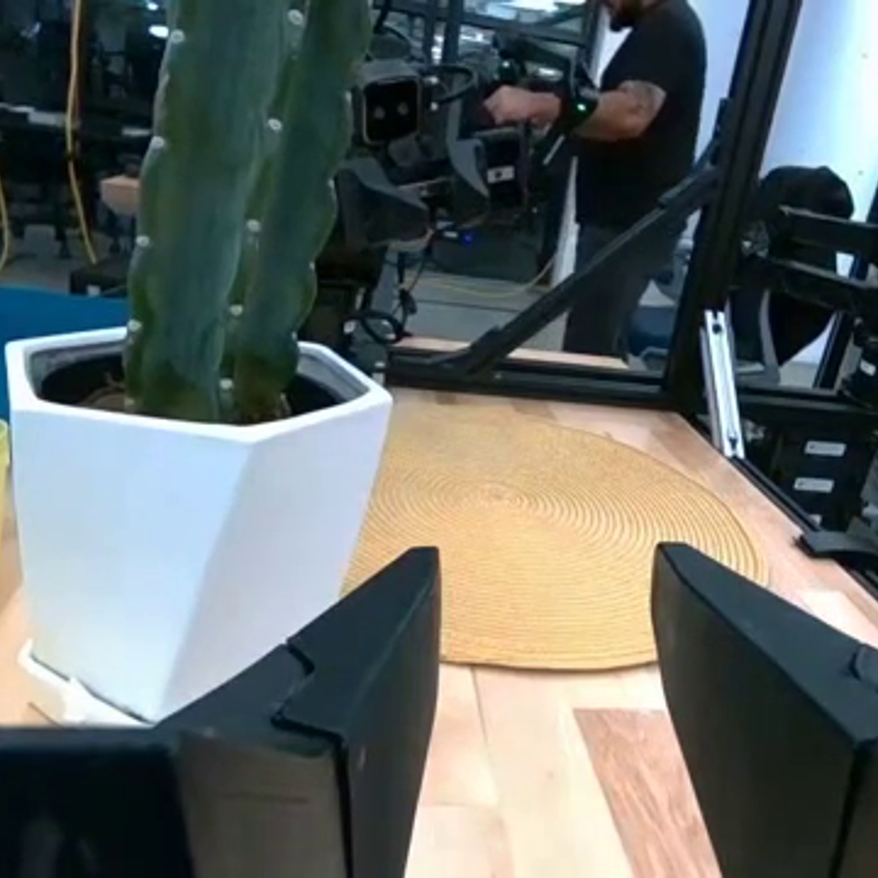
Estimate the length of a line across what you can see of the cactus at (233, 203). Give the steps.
Physical size: about 6.3 cm
Edges: (141, 187), (333, 221)
Size in pixels = sqrt((333 - 141)^2 + (221 - 187)^2) = 195 px
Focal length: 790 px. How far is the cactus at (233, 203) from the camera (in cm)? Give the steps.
Distance = focal length * physical size / size in pixels = 790 * 6.3 / 195 = 25.5 cm
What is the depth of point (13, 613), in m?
0.388
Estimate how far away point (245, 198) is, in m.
0.261
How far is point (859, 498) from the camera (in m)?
0.868
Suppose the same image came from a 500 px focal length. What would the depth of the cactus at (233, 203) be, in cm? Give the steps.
Distance = focal length * physical size / size in pixels = 500 * 6.3 / 195 = 16.2 cm
